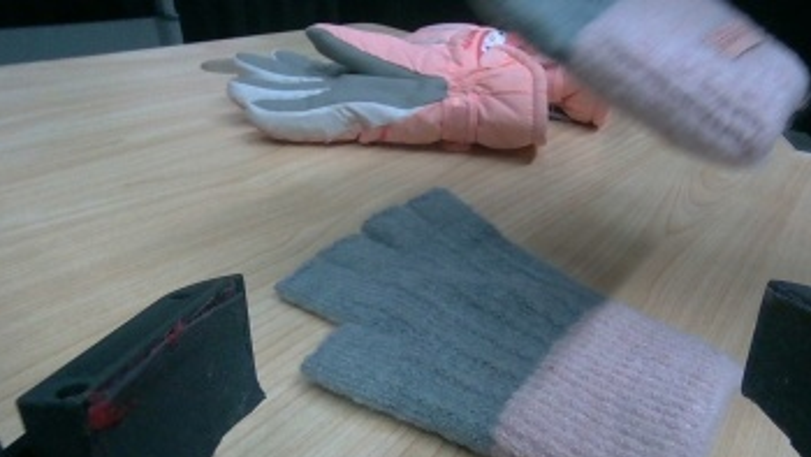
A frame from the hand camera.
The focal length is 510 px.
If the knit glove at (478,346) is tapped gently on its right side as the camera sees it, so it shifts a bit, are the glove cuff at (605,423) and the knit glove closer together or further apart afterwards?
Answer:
further apart
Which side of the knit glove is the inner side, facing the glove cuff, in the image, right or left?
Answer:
right
